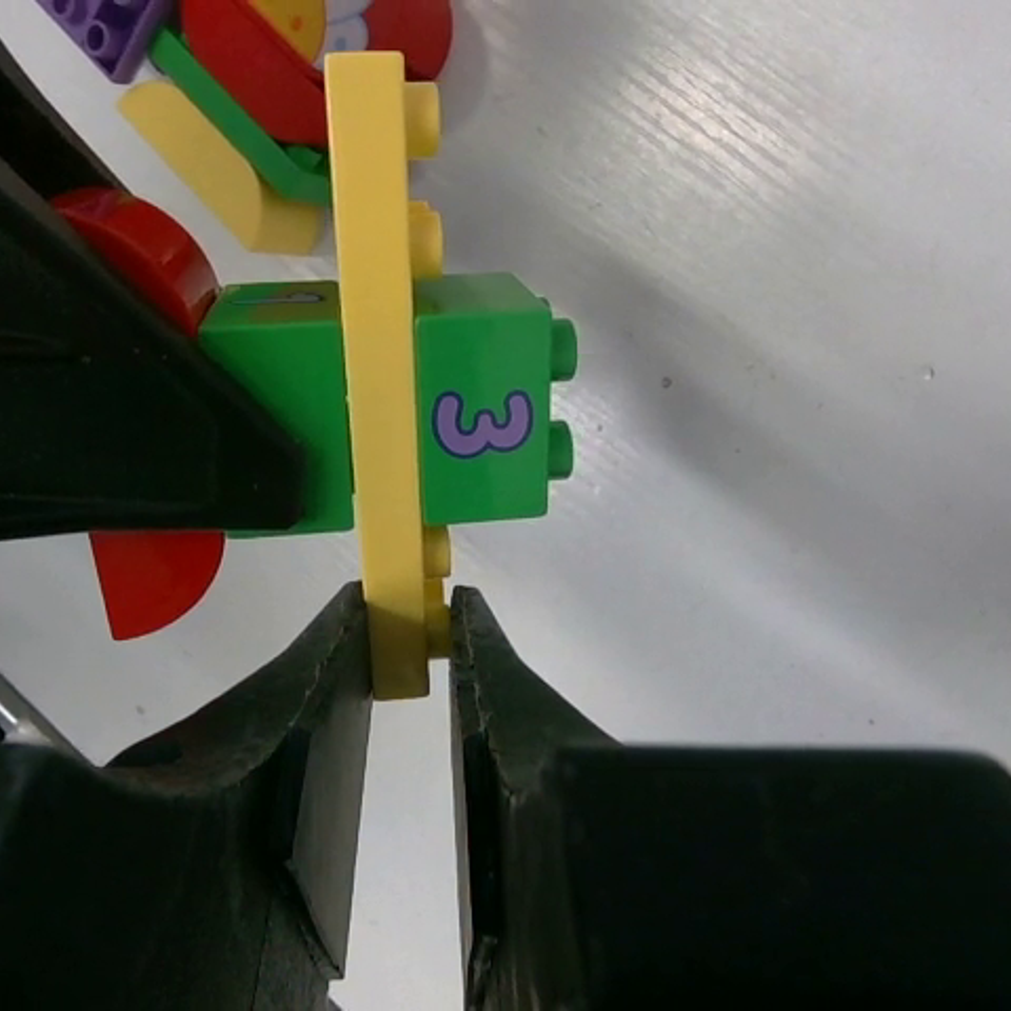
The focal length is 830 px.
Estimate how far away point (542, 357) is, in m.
0.117
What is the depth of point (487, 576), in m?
0.266
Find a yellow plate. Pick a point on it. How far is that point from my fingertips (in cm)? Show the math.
Where the fingertips would meet: pixel (412, 604), depth ~ 14.9 cm
Yellow plate: pixel (380, 316), depth ~ 11.5 cm
Ahead = object depth - fingertip depth = 11.5 - 14.9 = -3.4 cm
Right of the fingertips ~ -0.3 cm
Down from the fingertips ~ -4.4 cm
Total distance = sqrt(ahead**2 + right**2 + down**2) = sqrt((-3.4)**2 + (-0.3)**2 + (-4.4)**2) = 5.6 cm
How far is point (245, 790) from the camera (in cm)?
6.0
